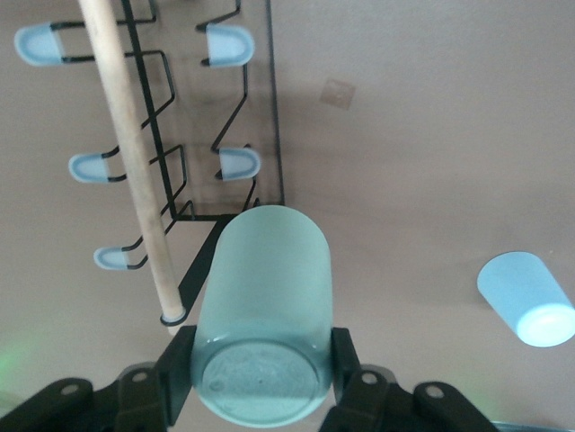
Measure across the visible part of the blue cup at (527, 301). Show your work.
True size ≈ 6.6 cm
Edge pixels: (503, 320), (555, 280)
Size in the image = √((555 − 503)² + (320 − 280)²) = 66 px
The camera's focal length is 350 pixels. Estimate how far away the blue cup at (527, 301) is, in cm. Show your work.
Depth = focal length × true size ÷ size in the image = 350 × 6.6 ÷ 66 = 35.0 cm
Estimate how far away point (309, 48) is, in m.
0.32
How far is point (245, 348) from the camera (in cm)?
12.7
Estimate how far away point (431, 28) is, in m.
0.30
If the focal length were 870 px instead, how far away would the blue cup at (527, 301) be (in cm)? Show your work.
Depth = focal length × true size ÷ size in the image = 870 × 6.6 ÷ 66 = 87.0 cm
